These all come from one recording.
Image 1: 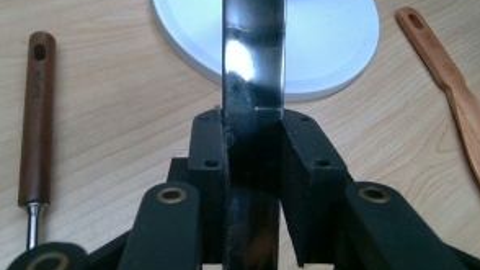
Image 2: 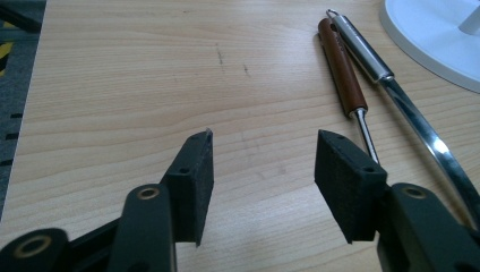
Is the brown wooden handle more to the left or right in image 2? right
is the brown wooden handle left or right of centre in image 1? left
